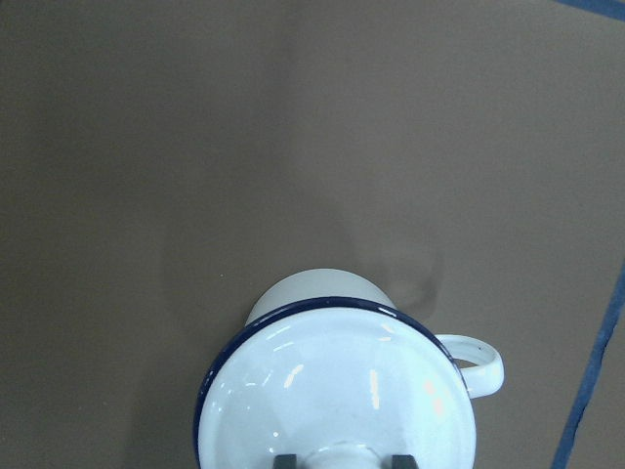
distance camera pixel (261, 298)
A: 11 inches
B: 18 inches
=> A
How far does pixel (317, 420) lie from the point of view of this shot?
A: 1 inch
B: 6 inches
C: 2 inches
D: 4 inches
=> B
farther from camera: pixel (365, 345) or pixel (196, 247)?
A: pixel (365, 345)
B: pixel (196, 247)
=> B
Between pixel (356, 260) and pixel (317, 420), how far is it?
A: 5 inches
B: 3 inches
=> A
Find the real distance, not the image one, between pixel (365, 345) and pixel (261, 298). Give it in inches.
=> 5 inches.
